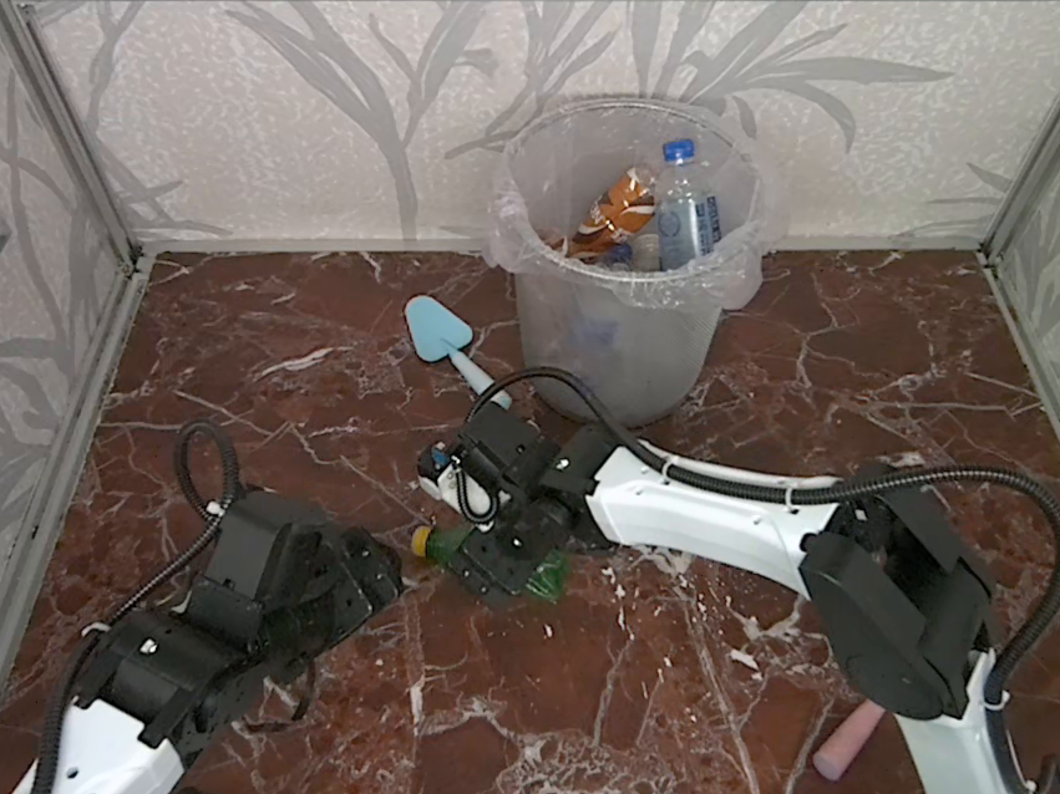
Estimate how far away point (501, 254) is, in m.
0.90
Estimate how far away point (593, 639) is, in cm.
89.9
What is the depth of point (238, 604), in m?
0.58
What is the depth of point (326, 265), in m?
1.23
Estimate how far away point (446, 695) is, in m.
0.86
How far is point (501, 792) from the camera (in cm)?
81.0
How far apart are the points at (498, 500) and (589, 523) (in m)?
0.19
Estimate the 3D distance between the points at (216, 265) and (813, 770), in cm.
92.8
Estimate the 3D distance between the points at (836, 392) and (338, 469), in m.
0.59
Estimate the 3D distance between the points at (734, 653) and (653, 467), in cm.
34.9
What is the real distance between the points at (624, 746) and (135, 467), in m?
0.60
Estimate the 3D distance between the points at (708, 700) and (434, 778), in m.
0.26
